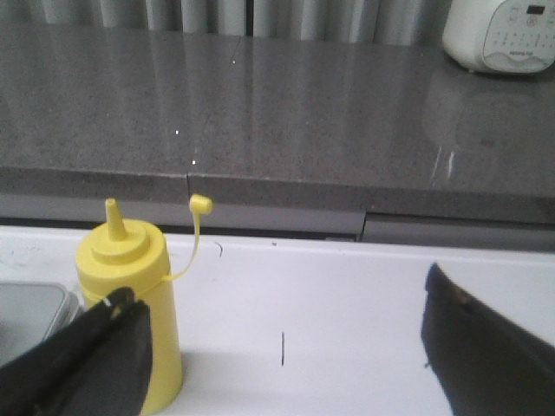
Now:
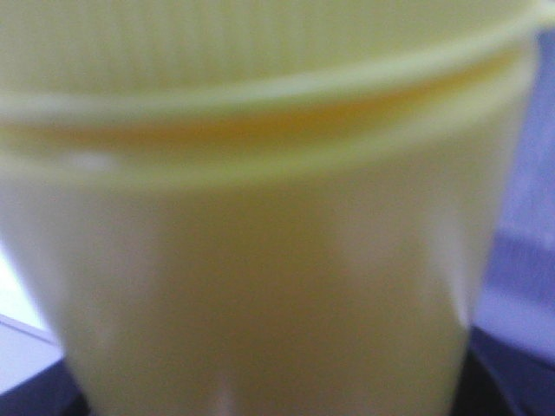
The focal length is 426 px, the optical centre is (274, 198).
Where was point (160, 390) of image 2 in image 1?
on the gripper
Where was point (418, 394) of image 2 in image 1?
on the gripper
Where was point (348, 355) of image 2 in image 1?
on the gripper
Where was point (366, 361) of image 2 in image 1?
on the gripper
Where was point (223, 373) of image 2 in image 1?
on the gripper
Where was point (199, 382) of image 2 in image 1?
on the gripper
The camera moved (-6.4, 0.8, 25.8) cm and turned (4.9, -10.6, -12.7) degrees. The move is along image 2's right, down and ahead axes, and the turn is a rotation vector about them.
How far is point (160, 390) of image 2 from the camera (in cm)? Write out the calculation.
In image 1: it moves with the camera, so can't triangulate
Depth ~ 6.8 cm
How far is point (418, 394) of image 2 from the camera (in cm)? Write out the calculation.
In image 1: it moves with the camera, so can't triangulate
Depth ~ 6.6 cm
